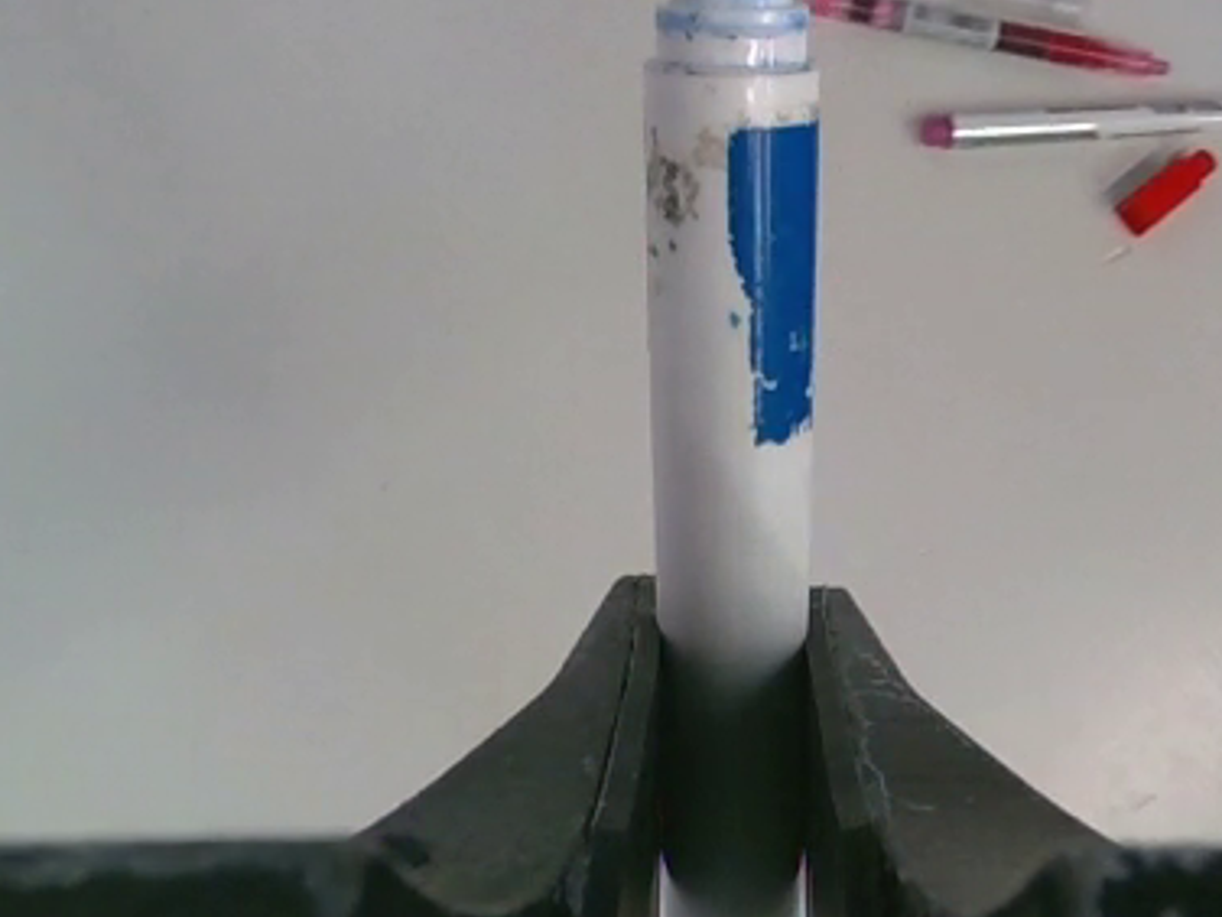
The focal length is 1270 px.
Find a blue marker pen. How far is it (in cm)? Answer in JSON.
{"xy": [726, 79], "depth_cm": 10.2}
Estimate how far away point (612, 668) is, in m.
0.113
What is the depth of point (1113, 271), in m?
0.398
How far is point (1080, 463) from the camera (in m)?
0.388
